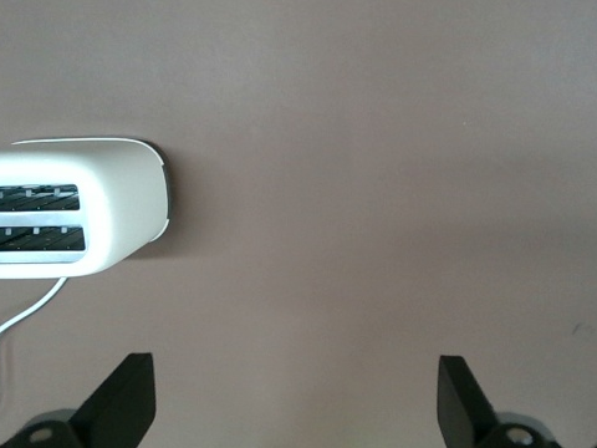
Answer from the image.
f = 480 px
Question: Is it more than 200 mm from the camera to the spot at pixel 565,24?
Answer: yep

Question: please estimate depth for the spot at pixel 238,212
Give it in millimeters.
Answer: 634 mm

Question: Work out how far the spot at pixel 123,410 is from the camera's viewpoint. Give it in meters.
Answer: 0.135 m

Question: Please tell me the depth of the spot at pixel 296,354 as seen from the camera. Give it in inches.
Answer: 26.6 in

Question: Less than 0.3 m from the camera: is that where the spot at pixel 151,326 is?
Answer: nope

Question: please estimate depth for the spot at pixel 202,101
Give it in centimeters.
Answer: 60.3 cm

